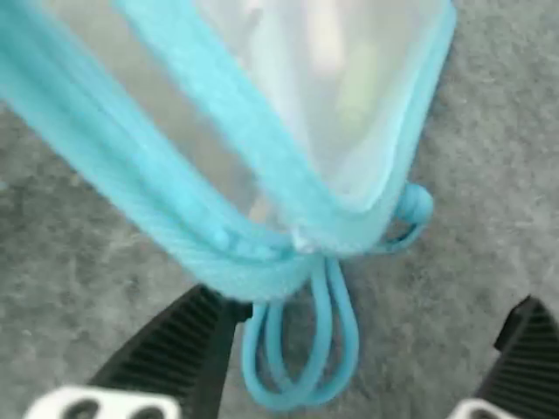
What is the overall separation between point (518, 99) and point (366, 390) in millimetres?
165

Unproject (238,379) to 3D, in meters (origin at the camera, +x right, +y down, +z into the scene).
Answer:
(-0.019, 0.065, 0.151)

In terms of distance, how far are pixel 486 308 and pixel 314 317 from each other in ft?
0.260

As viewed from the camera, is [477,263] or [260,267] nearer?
[260,267]

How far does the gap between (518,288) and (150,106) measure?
0.601 ft

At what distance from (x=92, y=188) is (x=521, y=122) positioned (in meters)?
0.206

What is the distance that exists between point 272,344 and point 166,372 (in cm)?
7.6

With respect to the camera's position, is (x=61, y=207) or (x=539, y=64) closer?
(x=61, y=207)

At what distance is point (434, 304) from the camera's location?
0.566ft

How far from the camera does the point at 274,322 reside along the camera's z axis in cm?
15.5

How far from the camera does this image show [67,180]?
15.7 cm

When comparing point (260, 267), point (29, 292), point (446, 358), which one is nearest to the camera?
point (260, 267)

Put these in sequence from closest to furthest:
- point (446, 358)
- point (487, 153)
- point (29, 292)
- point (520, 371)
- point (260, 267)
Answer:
point (520, 371) < point (260, 267) < point (29, 292) < point (446, 358) < point (487, 153)

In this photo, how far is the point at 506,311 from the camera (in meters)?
0.178

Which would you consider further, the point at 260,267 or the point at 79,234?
the point at 79,234

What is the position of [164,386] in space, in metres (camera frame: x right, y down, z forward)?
(-0.025, 0.035, 0.079)

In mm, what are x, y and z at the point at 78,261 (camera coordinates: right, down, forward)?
(-80, 20, 151)

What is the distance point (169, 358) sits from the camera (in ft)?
0.283

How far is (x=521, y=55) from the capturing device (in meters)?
0.213

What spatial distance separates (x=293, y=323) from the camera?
160mm

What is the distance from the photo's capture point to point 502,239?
0.610ft

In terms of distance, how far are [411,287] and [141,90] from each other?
0.475 feet

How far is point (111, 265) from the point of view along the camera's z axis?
152 millimetres
